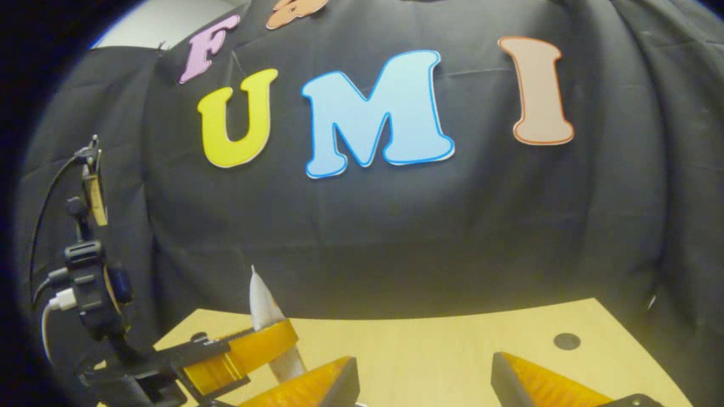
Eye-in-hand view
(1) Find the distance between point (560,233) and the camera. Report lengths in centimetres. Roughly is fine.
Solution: 49 cm
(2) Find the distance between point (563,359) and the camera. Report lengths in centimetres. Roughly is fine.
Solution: 28 cm
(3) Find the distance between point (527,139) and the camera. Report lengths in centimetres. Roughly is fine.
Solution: 49 cm
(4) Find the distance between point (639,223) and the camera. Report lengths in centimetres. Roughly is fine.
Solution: 39 cm
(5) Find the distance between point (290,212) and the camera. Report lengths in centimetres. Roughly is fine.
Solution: 70 cm
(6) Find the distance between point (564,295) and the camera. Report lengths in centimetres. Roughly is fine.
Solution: 49 cm
